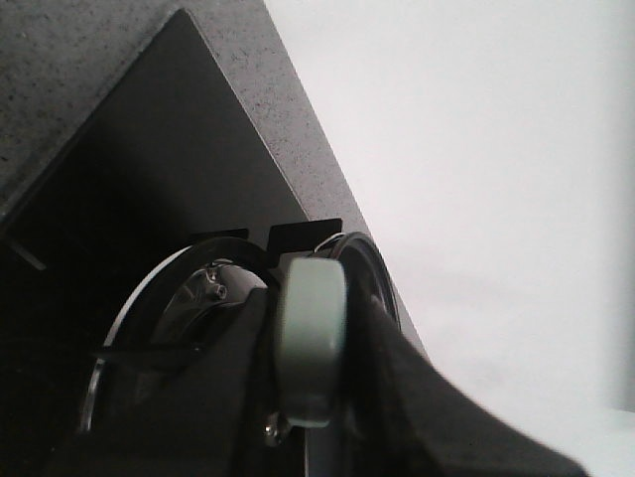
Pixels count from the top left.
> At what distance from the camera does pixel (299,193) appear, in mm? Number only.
401
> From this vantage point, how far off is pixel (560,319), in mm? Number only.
598
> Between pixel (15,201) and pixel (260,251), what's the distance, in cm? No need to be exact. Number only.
14
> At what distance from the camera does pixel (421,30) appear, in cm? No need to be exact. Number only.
36
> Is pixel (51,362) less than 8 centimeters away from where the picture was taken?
no
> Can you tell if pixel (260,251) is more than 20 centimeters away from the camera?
yes
